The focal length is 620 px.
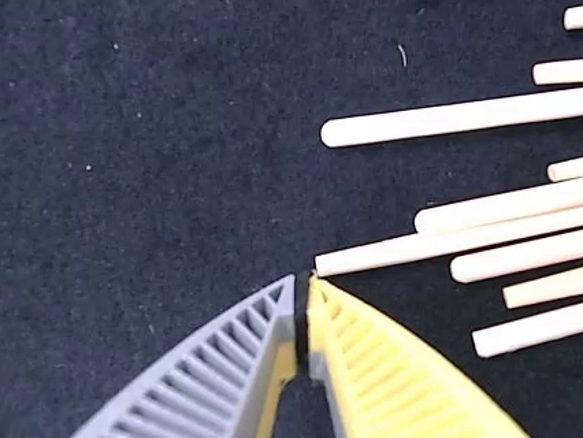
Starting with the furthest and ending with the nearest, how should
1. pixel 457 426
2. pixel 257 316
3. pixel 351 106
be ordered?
pixel 351 106 > pixel 257 316 > pixel 457 426

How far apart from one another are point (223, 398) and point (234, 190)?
2.11 inches

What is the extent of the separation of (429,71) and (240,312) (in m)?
0.066

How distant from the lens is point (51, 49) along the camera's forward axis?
0.144 m

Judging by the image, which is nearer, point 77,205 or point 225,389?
point 225,389

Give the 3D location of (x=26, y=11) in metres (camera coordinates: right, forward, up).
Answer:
(-0.060, 0.145, 0.047)

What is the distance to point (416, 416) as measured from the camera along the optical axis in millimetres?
89

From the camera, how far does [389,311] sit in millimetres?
131

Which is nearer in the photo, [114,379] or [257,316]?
[257,316]

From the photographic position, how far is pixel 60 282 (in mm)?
140

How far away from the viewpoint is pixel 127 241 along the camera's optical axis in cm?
13.9

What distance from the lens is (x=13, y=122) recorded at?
0.471 feet

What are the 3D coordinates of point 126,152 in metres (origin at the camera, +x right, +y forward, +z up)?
(-0.036, 0.140, 0.015)

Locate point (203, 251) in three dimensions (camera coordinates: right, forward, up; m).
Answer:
(-0.019, 0.137, -0.007)

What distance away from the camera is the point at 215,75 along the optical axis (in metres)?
0.139

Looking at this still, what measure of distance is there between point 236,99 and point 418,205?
0.046m

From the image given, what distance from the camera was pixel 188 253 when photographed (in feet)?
0.449

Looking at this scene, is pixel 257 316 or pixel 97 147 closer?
pixel 257 316

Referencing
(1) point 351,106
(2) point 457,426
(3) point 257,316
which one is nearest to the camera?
(2) point 457,426

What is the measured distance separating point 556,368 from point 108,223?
10.0cm

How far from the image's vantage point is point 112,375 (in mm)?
137

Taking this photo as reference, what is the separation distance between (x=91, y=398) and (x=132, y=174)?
0.048 m

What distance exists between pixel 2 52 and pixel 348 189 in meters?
0.084
